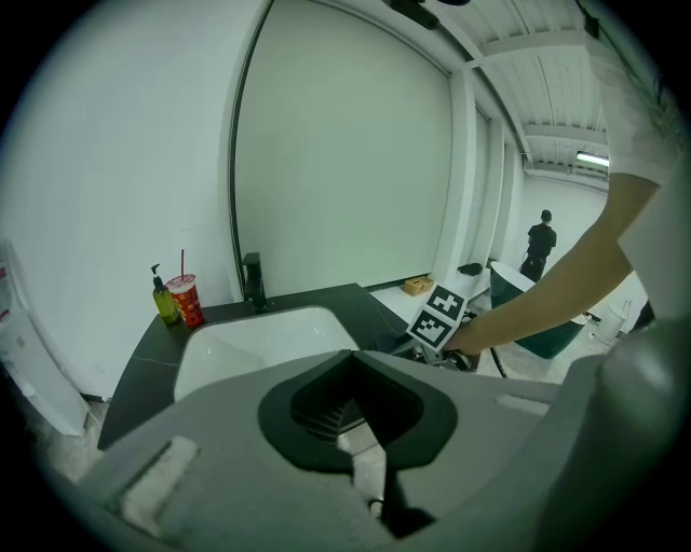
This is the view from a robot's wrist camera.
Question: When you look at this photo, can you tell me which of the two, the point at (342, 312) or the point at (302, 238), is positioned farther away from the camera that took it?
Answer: point at (302, 238)

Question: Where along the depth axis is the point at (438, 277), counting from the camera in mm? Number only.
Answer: 1392

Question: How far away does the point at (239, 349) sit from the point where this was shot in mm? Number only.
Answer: 384

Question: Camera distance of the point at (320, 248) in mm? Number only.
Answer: 853

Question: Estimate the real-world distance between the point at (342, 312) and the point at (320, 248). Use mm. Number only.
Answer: 450

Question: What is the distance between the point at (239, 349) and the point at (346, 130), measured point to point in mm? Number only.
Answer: 1019

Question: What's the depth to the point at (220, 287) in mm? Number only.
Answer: 524

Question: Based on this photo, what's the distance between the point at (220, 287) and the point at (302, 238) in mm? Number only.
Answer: 433

